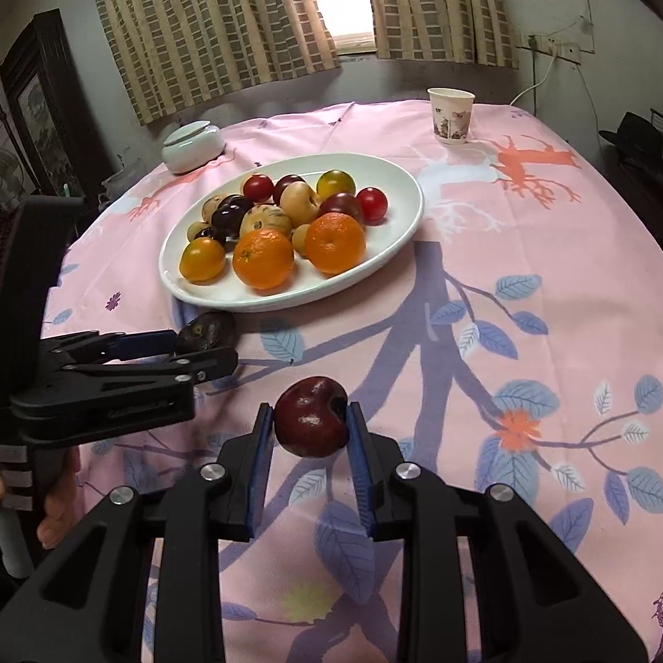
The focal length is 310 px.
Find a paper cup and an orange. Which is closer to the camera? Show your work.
Paper cup: at (450, 104), depth ≈ 32.5 cm
Orange: at (336, 240), depth ≈ 21.1 cm
Comparison: 21.1 < 32.5
Closer to the camera: orange
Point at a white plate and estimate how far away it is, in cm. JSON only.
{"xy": [220, 291], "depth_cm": 25.8}
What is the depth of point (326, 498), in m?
0.146
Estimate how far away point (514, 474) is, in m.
0.124
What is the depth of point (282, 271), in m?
0.225
